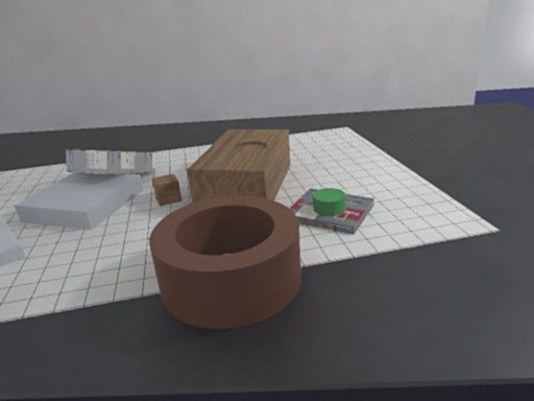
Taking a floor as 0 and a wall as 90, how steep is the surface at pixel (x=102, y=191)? Roughly 0 deg.
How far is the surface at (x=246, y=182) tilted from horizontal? Roughly 90 deg.
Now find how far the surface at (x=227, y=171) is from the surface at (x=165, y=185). Roughly 0.09 m.
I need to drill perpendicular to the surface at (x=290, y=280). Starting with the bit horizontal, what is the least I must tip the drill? Roughly 0 deg.
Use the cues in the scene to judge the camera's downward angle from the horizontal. Roughly 26 deg.
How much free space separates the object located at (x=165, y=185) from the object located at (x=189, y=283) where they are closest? Roughly 0.11 m.
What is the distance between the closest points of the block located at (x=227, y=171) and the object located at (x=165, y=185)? Roughly 0.02 m.
